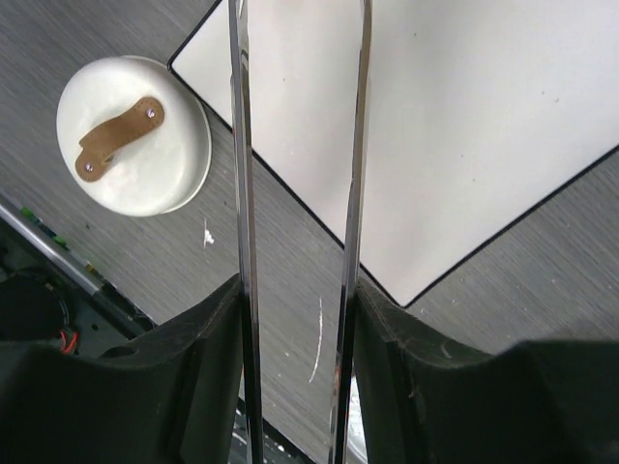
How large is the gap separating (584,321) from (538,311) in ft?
0.096

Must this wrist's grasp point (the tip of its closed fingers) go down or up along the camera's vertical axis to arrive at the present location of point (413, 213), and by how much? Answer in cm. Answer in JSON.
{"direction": "up", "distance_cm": 3.2}

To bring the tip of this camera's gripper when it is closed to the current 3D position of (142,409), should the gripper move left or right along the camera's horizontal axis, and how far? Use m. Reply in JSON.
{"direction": "left", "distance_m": 0.022}

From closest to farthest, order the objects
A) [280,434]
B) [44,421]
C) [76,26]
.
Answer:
1. [44,421]
2. [76,26]
3. [280,434]

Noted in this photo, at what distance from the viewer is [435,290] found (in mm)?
264

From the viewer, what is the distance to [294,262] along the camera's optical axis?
279 millimetres

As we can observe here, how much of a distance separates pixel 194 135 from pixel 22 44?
149 millimetres

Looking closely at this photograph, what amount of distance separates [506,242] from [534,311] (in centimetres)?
5.4

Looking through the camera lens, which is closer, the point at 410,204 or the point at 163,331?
the point at 163,331

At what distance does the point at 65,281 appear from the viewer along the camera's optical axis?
12.68 inches

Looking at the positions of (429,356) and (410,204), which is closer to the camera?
(429,356)

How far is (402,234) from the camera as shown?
0.779 feet

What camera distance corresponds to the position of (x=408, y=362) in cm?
6.3

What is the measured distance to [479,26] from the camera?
199 mm

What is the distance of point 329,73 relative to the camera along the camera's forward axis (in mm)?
221

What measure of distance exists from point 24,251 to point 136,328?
11.3 cm

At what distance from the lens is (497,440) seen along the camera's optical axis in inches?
1.62

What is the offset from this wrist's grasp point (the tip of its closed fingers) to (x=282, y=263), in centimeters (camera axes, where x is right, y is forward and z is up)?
(-1.4, 13.2, -0.2)

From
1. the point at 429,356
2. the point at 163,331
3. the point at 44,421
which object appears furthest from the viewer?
the point at 163,331

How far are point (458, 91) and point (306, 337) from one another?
0.202 m

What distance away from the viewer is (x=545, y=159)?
0.690 feet

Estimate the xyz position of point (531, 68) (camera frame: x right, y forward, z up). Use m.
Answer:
(0.121, 0.200, 0.090)

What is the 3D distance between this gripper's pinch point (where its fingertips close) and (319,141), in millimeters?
114

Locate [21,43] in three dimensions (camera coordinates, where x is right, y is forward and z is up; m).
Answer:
(-0.201, 0.268, 0.137)

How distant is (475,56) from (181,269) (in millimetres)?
247

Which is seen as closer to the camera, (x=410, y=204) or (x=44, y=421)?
(x=44, y=421)

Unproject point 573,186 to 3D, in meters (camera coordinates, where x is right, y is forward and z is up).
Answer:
(0.161, 0.225, 0.030)
